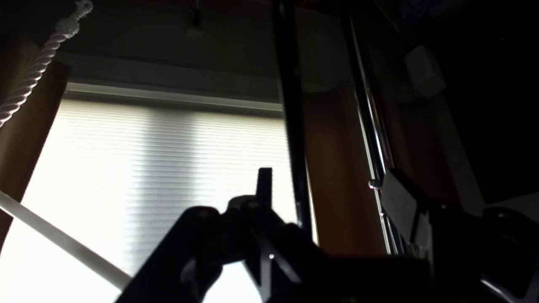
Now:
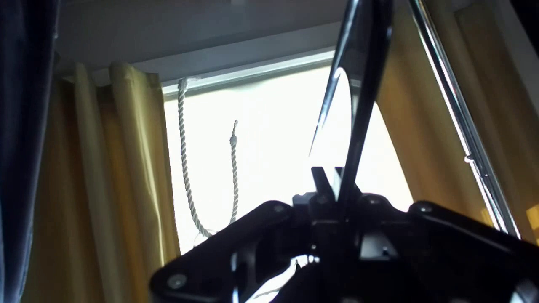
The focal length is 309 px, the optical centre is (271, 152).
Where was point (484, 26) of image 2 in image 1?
[422, 121]
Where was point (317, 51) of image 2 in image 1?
[258, 99]
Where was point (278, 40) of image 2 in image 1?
[223, 78]
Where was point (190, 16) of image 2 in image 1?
[138, 29]
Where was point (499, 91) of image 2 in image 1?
[429, 184]
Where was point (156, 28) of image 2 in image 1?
[95, 28]
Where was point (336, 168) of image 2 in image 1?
moved
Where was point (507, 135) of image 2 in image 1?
hidden
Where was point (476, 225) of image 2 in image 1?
on the gripper
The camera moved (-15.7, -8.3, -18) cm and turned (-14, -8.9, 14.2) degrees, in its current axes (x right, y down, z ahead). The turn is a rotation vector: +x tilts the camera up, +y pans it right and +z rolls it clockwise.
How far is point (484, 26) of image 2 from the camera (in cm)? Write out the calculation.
Same point in image 1: (422, 121)
Lens distortion: small
Without the rotation = (422, 121) rotated by (14, 8.9, -14.2) degrees = (476, -16)
Shift in y = -16 - 26 = -42 px
Pixels from centre = -16 - 152 = -168 px
Depth = (focal length * move down - pixels from centre * move ahead) / shift = (309 * (-8.3) - (-168) * (-18)) / (-42) = (-2564.7 - 3024) / (-42) = -5588.7 / (-42) = 133.1 cm
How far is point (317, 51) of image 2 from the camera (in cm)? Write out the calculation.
Same point in image 1: (258, 99)
Lens distortion: small
Without the rotation = (258, 99) rotated by (14, 8.9, -14.2) degrees = (283, 16)
Shift in y = 16 - 51 = -35 px
Pixels from centre = 16 - 152 = -136 px
Depth = (focal length * move down - pixels from centre * move ahead) / shift = (309 * (-8.3) - (-136) * (-18)) / (-35) = (-2564.7 - 2448) / (-35) = -5012.7 / (-35) = 143.2 cm
